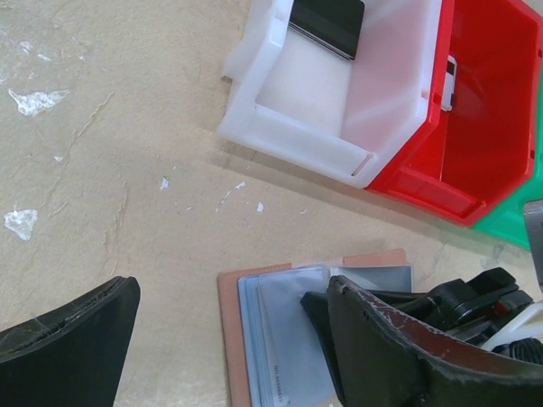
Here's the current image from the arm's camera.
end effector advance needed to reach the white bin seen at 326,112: 7.6 inches
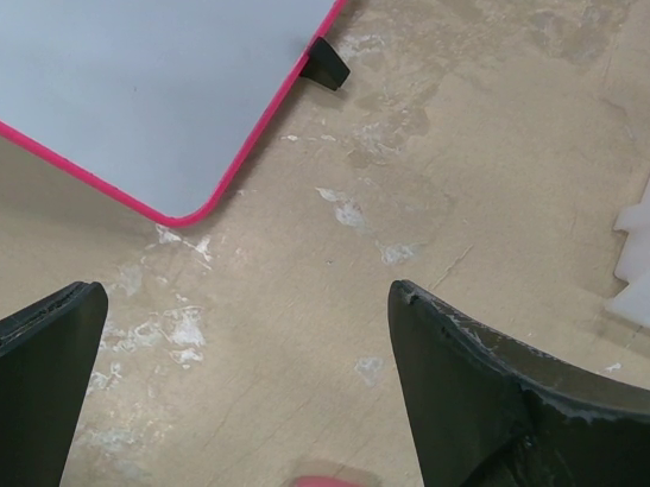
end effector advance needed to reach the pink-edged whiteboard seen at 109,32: 5.8 inches
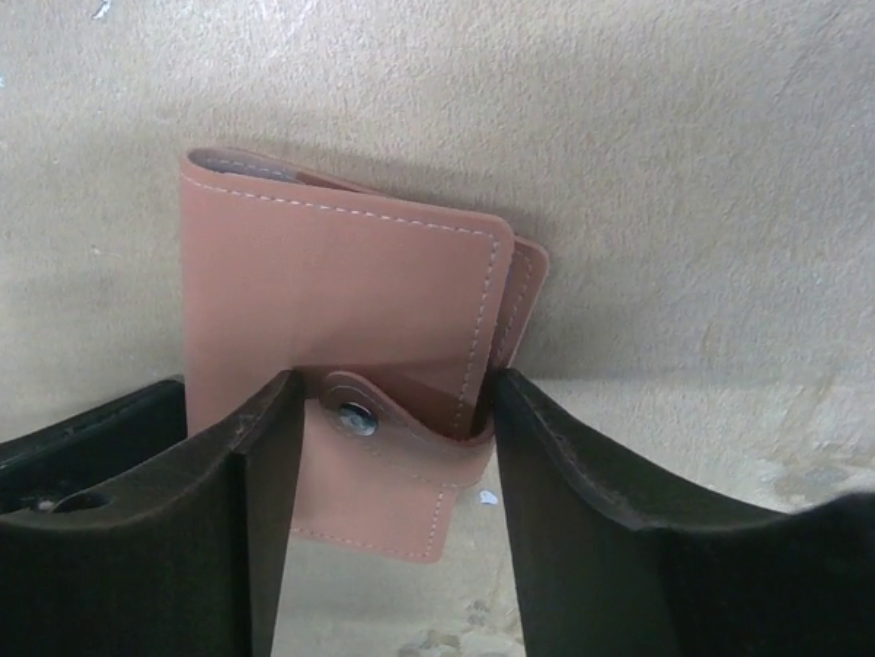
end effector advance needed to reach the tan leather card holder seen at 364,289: 0.3 inches
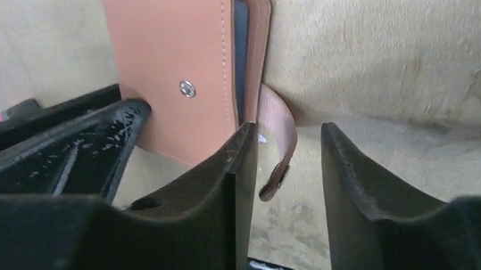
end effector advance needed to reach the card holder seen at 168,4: 1.6 inches
